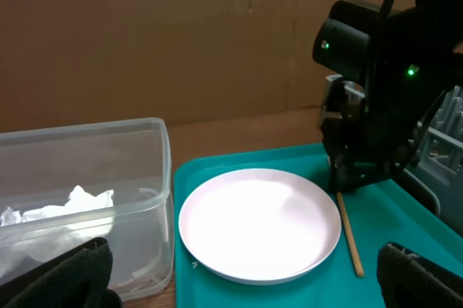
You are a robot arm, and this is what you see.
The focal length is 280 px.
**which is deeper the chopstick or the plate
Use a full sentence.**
Out of the chopstick and the plate, the one further from the camera is the plate.

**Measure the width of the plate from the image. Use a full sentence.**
The plate measures 181 mm across.

